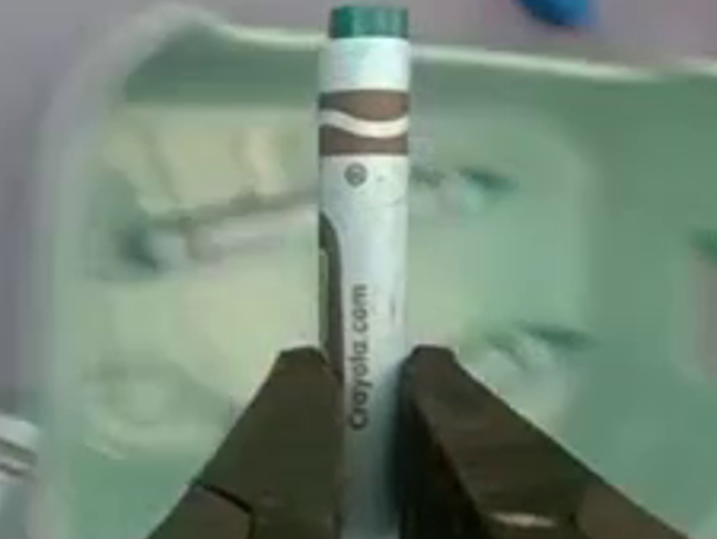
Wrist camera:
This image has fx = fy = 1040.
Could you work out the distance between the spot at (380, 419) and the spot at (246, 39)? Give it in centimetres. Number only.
10.3
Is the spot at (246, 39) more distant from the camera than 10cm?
yes
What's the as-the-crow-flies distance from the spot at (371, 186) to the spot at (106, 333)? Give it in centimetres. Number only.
13.6
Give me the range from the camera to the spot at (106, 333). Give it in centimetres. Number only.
21.9
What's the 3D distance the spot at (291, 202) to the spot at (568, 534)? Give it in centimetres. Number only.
17.0
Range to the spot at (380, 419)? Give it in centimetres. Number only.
9.7
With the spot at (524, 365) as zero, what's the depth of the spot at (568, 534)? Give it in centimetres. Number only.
-19.2
